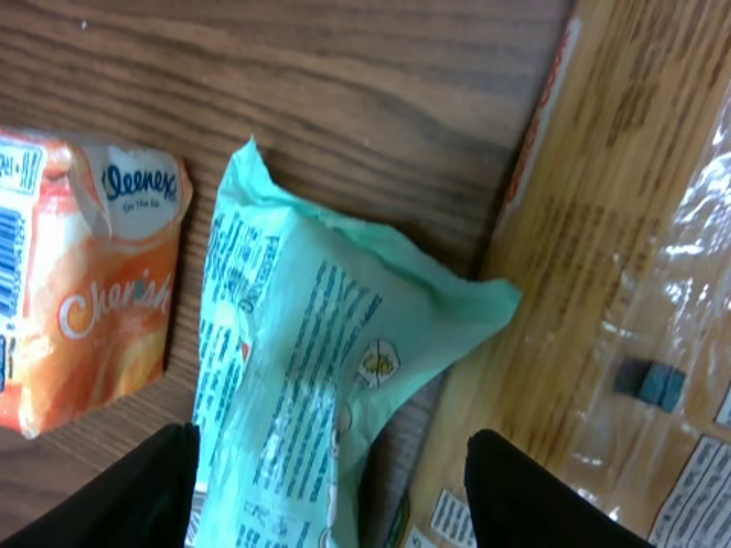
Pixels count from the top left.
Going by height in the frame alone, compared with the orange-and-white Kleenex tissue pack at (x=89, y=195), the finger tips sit lower.
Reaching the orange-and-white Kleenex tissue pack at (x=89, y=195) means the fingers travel 5.8 cm to the left, 3.9 cm up and 4.2 cm forward.
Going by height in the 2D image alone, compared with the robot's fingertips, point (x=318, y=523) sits lower.
